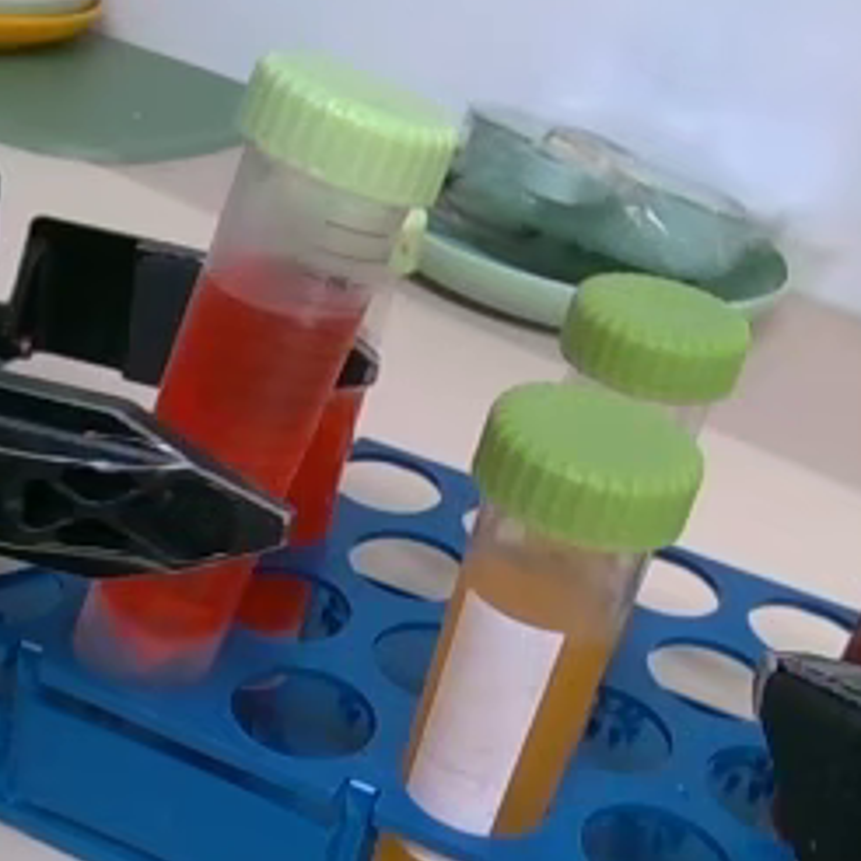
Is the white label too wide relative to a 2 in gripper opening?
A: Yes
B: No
B
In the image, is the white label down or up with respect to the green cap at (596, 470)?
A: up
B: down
B
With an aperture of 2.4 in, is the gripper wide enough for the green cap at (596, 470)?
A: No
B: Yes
B
